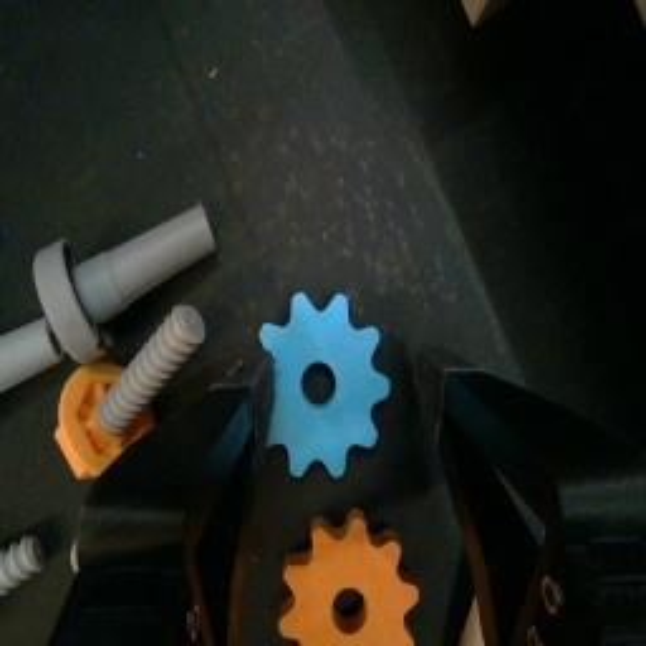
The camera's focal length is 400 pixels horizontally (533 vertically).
the spot at (x=420, y=432) distance to camera: 0.152 meters.
grey screw visible: True.
the blue gear z distance from camera: 0.150 meters.
spatial distance the orange nut @ (x=84, y=420) to the spot at (x=394, y=49): 0.150 meters.
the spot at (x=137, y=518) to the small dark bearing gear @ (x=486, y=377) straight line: Not in this picture.
orange gear pixel: (x=352, y=586)
the spot at (x=513, y=223) depth (from camera): 0.153 meters.
